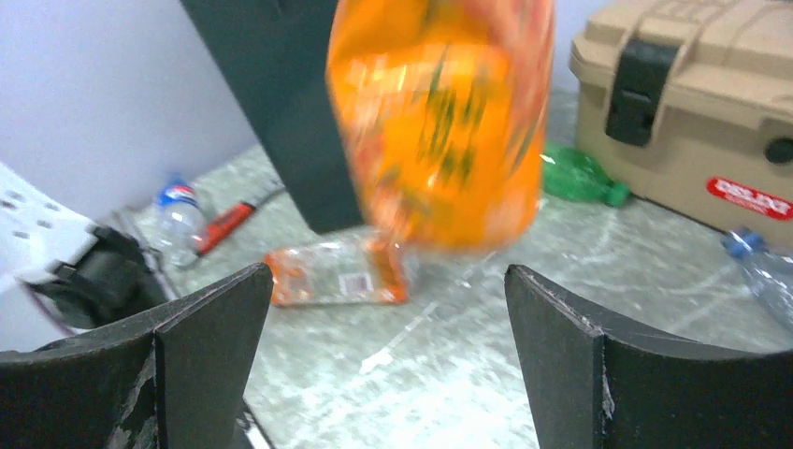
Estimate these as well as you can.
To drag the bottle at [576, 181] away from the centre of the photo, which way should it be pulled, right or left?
right
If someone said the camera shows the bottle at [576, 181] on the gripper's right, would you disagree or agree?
agree
